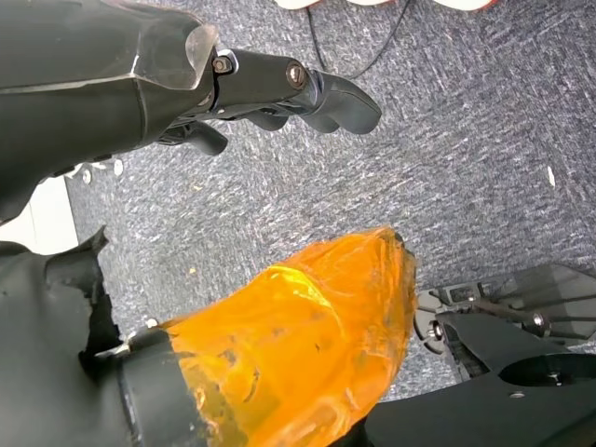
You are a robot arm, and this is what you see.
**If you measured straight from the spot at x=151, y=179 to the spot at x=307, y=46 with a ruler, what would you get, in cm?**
59.3 cm

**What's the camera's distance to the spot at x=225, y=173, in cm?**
91.1 cm

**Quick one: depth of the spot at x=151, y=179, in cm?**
109.8 cm

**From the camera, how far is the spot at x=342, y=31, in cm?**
70.0 cm

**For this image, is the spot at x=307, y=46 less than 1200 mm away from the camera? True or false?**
true

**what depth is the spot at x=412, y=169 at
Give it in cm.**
64.4 cm

